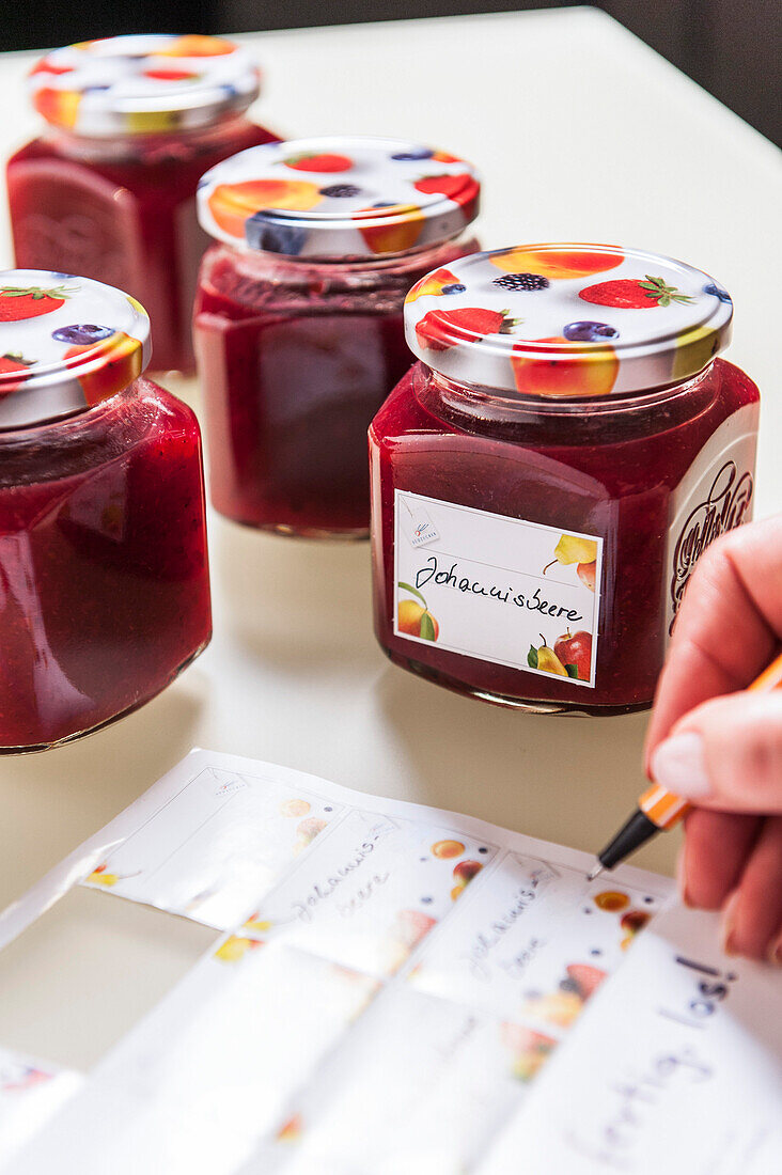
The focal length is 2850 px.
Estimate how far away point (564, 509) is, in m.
0.567
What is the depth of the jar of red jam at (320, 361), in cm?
63.6
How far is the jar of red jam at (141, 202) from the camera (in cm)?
70.9
